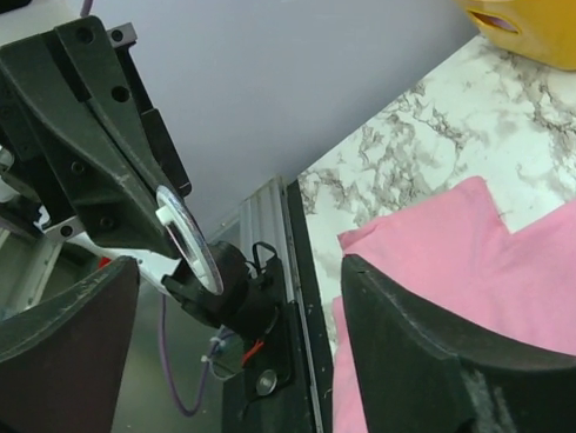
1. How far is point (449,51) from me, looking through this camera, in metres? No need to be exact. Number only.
0.68
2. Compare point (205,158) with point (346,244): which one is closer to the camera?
point (346,244)
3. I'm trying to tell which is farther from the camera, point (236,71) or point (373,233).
point (236,71)
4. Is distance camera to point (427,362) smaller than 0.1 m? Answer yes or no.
Yes.
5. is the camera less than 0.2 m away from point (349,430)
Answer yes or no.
No.
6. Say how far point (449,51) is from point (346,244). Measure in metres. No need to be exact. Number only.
0.34
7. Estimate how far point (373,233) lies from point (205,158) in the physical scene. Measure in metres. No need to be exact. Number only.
0.34
